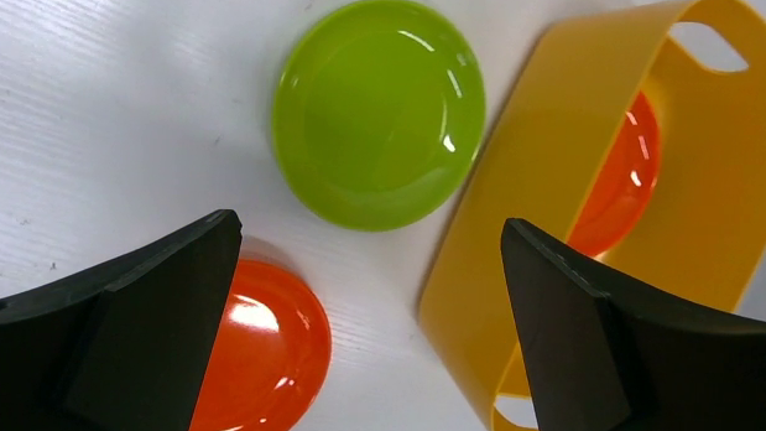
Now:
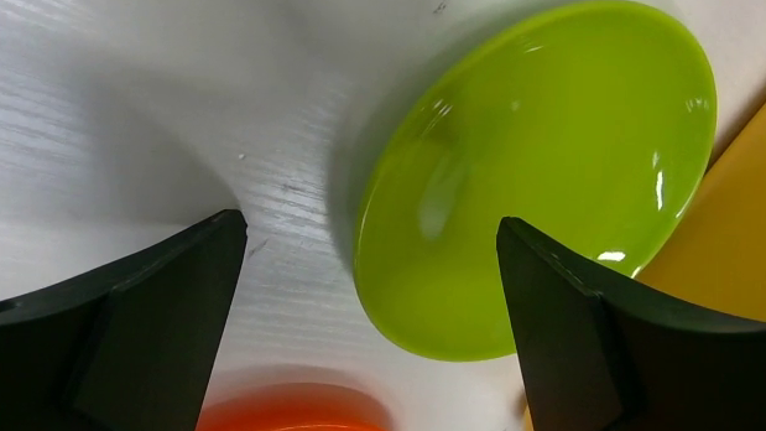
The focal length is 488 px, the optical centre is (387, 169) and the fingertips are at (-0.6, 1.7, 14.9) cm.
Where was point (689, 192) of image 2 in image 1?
[481, 132]
